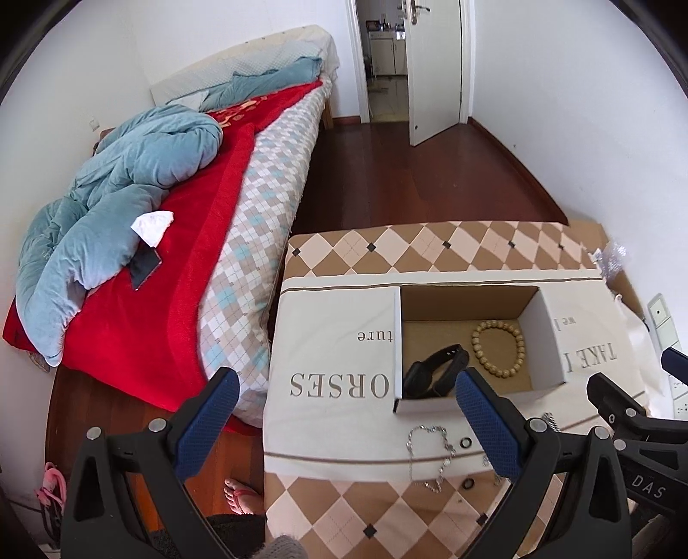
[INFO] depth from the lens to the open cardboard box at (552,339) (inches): 8.6
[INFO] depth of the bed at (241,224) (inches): 18.0
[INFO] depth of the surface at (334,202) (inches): 48.9
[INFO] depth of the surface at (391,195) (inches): 48.3
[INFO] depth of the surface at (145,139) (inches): 18.9
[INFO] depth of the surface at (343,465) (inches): 9.3
